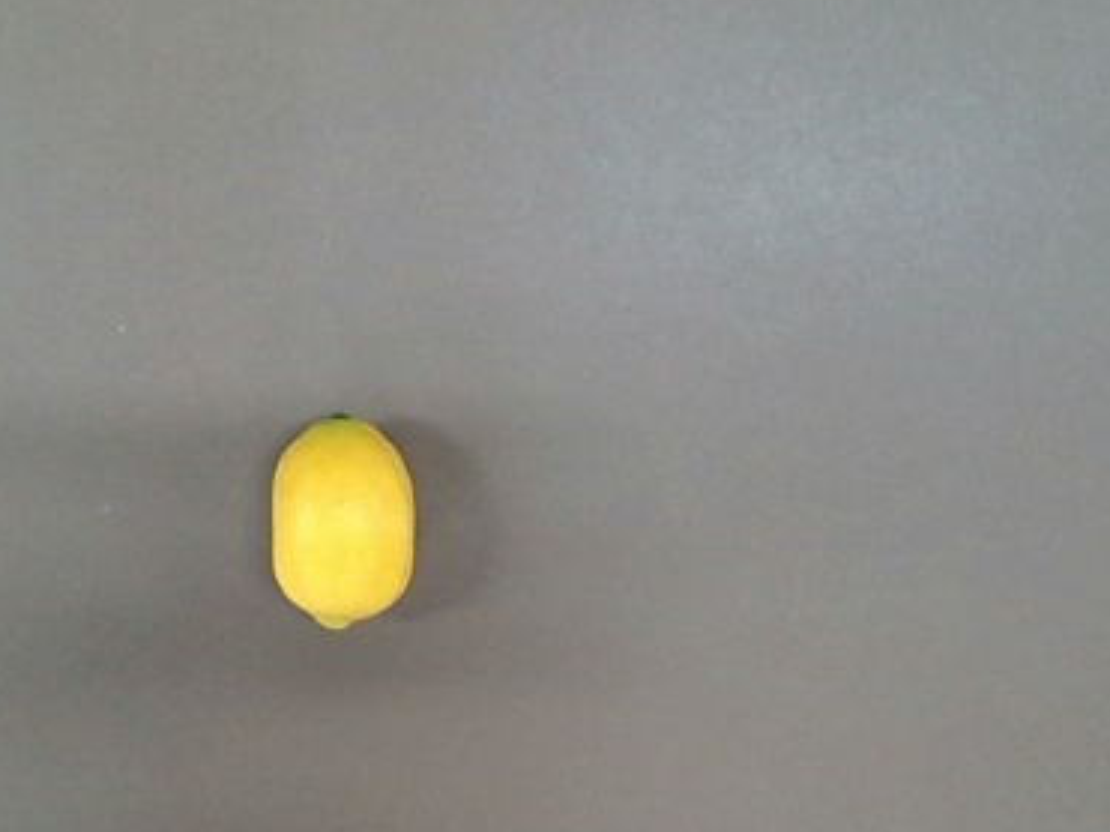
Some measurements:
Before I do anything, I need to know how wide the lemon @ column 342, row 483 is. Give it in cm. Reply in plain English. Probably around 5.7cm.
How long is the lemon @ column 342, row 483, as best you can tell, in cm? Reply in plain English. It's 8.8cm long.
